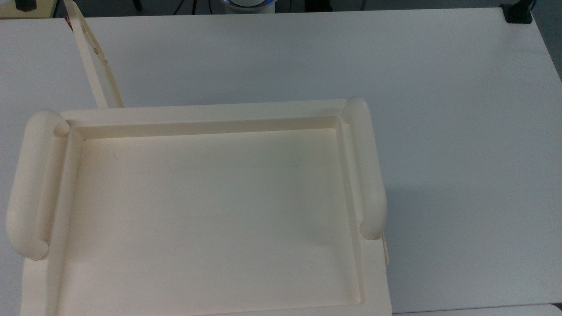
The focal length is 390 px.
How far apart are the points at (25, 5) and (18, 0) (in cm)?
0.9
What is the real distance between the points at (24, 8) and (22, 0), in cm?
1.0
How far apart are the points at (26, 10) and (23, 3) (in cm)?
0.9
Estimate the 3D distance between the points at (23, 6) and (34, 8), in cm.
1.8
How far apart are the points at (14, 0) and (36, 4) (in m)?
0.024
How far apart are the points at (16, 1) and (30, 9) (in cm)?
1.6
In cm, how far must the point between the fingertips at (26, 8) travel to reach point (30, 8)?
0.6
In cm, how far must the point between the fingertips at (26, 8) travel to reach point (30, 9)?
0.7
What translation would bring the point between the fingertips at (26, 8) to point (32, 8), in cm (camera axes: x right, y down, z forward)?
0.7, 0.0, 0.1
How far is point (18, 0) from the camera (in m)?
0.500
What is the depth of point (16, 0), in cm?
50.0
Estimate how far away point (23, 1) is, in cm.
49.9
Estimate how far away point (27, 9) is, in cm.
51.0
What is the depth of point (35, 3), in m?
0.509
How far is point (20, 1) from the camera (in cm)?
49.9
